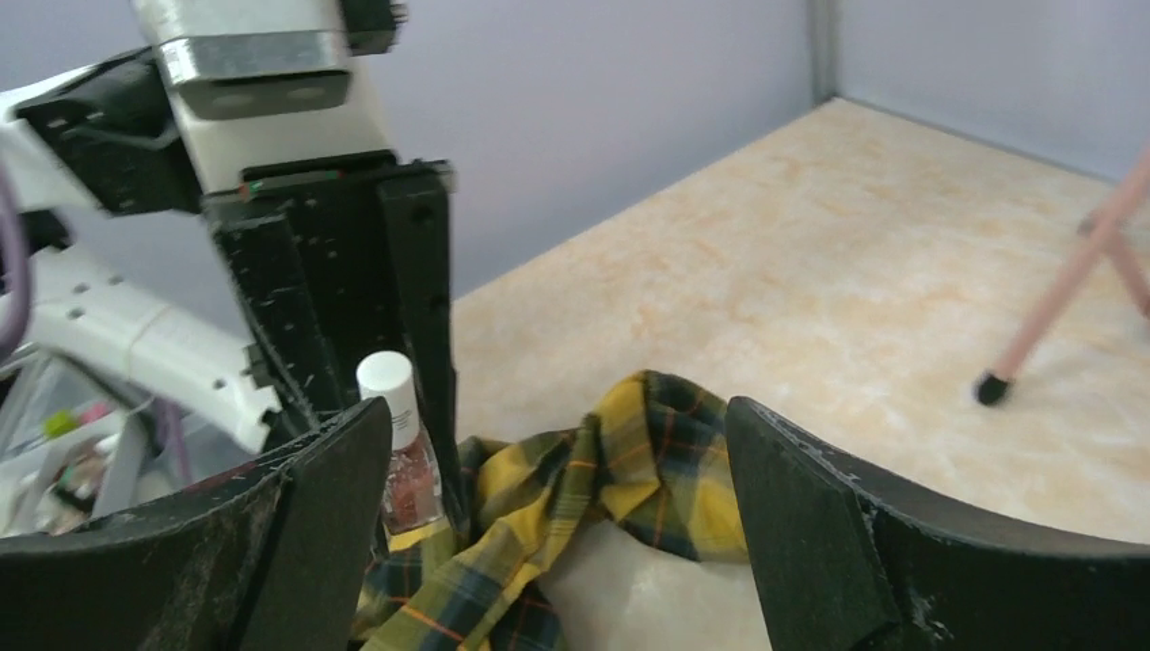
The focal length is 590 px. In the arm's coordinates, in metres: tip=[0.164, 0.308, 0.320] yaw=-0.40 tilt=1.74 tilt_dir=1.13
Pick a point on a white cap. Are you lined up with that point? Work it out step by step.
White cap: at (385, 372)
Where the gripper would land if it went straight down: below the picture
Gap right in the picture ≈ -0.051 m
Gap up in the picture ≈ 0.022 m
Picture right, in the arm's axes = (cos(yaw), sin(yaw)) = (cos(-0.40), sin(-0.40)) = (0.921, -0.389)
Picture up, in the arm's axes = (-sin(yaw), cos(yaw)) = (0.389, 0.921)
Move = gap right · picture right + gap up · picture up = -0.051 · (0.921, -0.389) + 0.022 · (0.389, 0.921) = (-0.038, 0.040) m
Target = tip + move = (0.164, 0.308) + (-0.038, 0.040) = (0.126, 0.348) m
Distance to move = √((-0.038)² + 0.040²) = 0.055 m
Lined up (within 0.02 m)? 0.055 ≥ 0.02, so no
